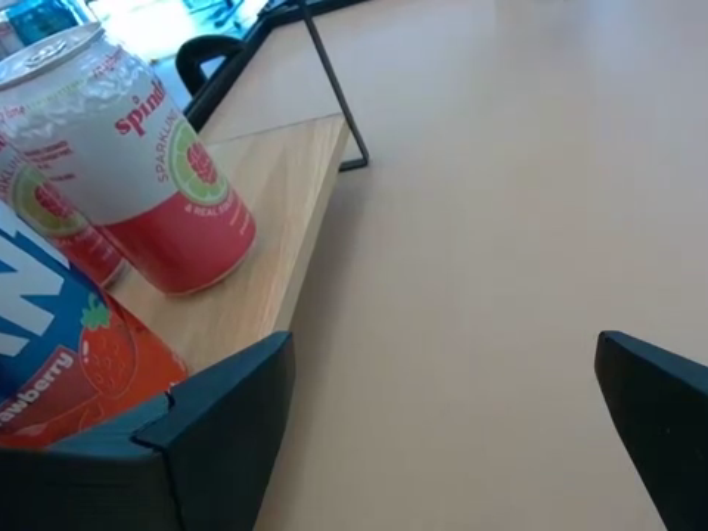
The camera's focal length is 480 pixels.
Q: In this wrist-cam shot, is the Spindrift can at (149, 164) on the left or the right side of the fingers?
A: Left
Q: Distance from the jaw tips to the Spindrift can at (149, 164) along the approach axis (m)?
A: About 0.114 metres
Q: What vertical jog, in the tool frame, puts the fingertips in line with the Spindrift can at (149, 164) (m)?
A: 0.028 metres up
